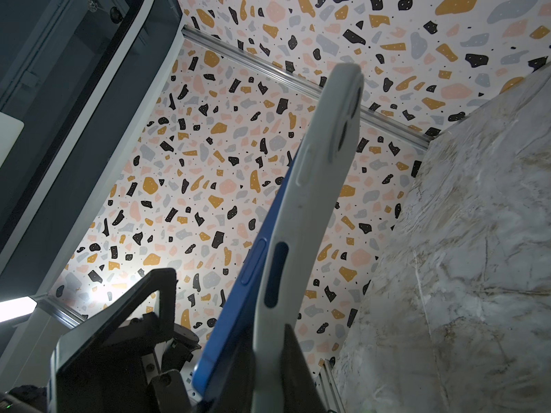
Operator: whats closer to the camera the surface at (277,387) or the surface at (84,265)
(A) the surface at (277,387)
(B) the surface at (84,265)
Robot: (A) the surface at (277,387)
Operator: Out of the surface at (273,371) and the surface at (396,210), which one is the farther away?
(A) the surface at (273,371)
(B) the surface at (396,210)
Robot: (B) the surface at (396,210)
Operator: I need to know if the surface at (200,169) is closer than 200 cm to the camera.
(A) No
(B) Yes
Robot: (B) Yes
Operator: Say the depth of the surface at (123,271).
(A) 172.3 cm
(B) 79.6 cm
Robot: (B) 79.6 cm
